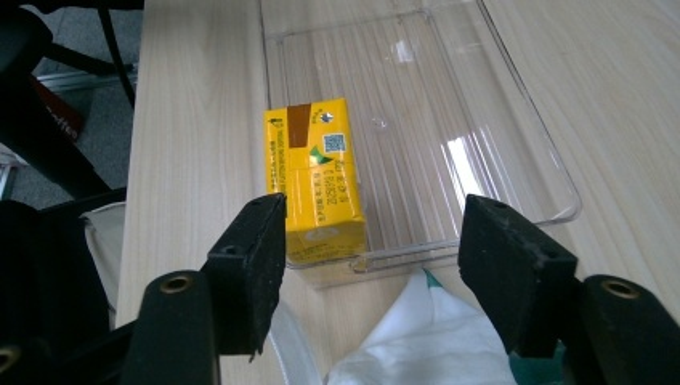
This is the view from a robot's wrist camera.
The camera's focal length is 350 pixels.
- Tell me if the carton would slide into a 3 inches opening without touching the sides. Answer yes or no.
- Yes.
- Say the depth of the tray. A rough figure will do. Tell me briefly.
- Estimated at 11 inches.
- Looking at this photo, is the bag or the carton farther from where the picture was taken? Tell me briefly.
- The bag lies farther out.
